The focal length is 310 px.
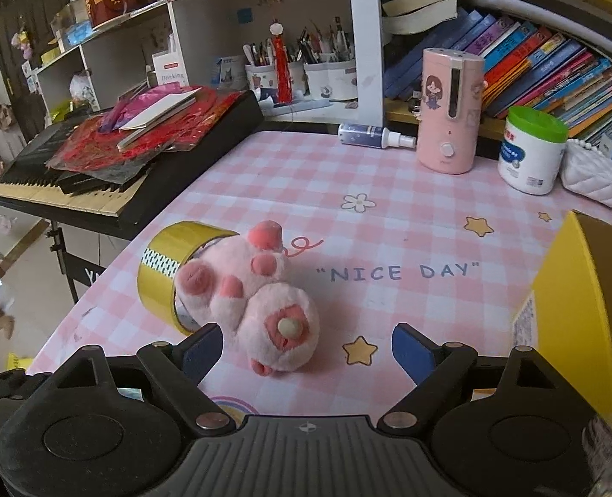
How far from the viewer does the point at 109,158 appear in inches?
17.17

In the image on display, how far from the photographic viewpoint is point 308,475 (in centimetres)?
4.2

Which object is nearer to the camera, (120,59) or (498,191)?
(498,191)

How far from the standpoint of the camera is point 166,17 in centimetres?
73.6

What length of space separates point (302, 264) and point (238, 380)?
128 mm

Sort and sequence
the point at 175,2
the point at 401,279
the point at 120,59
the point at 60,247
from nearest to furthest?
the point at 401,279 → the point at 175,2 → the point at 120,59 → the point at 60,247

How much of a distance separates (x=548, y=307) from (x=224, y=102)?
21.83 inches

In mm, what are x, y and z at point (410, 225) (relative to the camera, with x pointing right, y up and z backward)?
(114, 25, -335)

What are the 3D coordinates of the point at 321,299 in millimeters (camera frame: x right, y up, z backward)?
(13, -44, -274)

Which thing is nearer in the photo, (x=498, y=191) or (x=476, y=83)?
(x=476, y=83)

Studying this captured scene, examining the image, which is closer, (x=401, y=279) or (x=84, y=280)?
(x=401, y=279)

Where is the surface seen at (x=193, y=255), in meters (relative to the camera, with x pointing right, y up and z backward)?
(-0.078, -0.004, -0.212)

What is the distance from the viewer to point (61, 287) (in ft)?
4.649

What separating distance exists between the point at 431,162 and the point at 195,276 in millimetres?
352

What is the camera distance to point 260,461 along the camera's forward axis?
4.5cm

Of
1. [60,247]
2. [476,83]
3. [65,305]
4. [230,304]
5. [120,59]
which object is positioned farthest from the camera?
[65,305]

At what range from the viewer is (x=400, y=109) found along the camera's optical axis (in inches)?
19.23

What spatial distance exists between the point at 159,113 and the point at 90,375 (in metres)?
0.537

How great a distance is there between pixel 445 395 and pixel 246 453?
4.7cm

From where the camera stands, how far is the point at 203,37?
61.4cm

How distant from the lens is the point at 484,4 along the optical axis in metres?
0.342

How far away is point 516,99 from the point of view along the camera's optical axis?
421 mm

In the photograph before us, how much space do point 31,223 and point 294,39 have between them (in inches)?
93.39
